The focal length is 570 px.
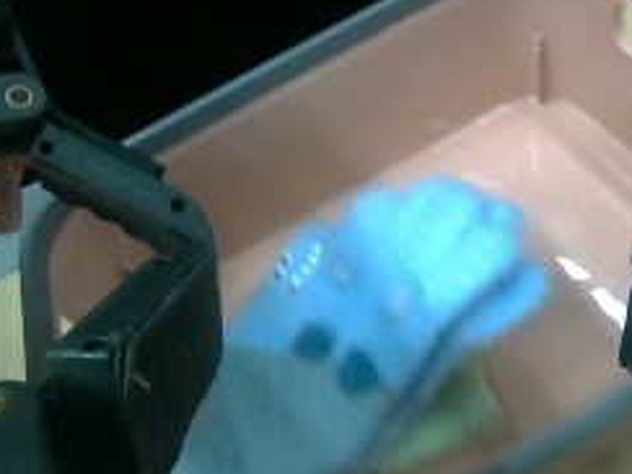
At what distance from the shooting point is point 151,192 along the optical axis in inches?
4.89

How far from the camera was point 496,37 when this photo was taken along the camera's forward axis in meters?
0.27

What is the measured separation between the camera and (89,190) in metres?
0.12

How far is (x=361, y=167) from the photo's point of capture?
0.986 ft

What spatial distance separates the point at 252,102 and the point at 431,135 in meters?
0.10

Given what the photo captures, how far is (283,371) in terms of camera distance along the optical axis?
0.18m

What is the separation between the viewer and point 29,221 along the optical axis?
0.24m

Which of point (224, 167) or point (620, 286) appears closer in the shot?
point (620, 286)

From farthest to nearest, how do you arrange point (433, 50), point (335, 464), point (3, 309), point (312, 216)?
point (3, 309) > point (312, 216) > point (433, 50) > point (335, 464)

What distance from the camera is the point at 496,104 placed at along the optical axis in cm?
30.2

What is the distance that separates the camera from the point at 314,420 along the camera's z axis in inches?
6.53

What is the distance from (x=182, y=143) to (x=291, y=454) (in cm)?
15.2

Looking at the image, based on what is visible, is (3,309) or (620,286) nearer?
(620,286)

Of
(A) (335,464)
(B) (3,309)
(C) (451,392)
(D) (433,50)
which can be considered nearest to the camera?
(A) (335,464)

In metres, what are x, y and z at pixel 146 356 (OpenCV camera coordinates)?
(-0.021, 0.015, 0.070)

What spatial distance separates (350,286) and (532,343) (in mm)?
93

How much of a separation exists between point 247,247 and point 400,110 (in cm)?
10.8

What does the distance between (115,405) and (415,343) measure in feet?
0.38

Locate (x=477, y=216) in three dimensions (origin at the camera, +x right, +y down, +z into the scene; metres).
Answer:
(0.052, -0.007, 0.176)

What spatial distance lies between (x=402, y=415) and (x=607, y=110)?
19.2 centimetres

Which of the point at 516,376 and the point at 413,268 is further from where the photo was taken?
the point at 516,376

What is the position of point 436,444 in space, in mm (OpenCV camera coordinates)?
(40, 69, 182)

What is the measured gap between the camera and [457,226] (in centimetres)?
17.8
